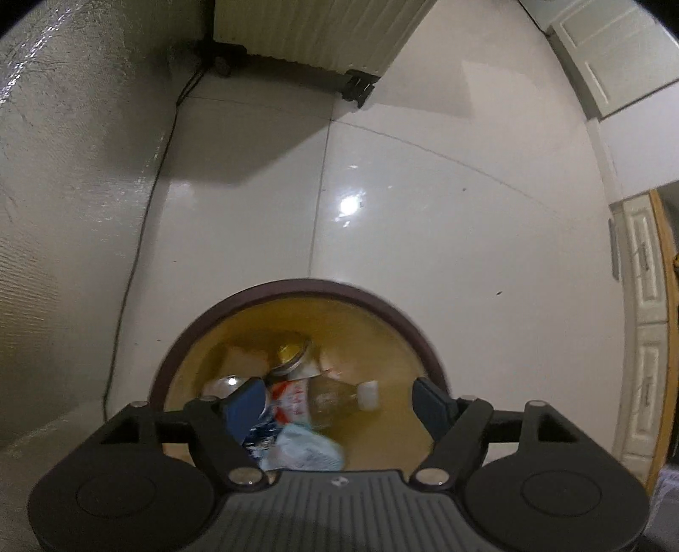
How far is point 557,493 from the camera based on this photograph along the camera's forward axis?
1.81 inches

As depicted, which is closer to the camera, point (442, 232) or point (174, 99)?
point (174, 99)

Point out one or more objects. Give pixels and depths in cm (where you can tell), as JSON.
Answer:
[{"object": "textured grey wall", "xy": [63, 169]}, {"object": "black cable", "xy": [139, 237]}, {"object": "gold foil tray", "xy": [290, 355], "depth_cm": 37.5}, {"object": "clear bottle", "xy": [335, 397]}]

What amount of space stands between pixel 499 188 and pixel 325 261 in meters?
0.49

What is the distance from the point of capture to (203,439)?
0.07 metres

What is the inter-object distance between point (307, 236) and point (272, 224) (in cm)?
5.9

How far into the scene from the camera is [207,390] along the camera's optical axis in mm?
280

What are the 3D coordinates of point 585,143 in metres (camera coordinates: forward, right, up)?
(0.908, 1.068, 0.720)

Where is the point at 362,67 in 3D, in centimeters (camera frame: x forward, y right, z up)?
(46.7, 4.4, 45.7)

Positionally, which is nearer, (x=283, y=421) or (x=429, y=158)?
(x=283, y=421)

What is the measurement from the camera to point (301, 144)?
512 millimetres

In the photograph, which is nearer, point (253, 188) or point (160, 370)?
point (160, 370)

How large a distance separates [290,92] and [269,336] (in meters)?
0.48

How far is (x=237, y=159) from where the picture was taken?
1.553 feet

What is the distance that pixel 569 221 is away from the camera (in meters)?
0.75

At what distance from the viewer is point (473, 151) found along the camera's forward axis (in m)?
0.64

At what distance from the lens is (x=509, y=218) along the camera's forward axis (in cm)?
65.1

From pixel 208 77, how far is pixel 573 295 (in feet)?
3.41
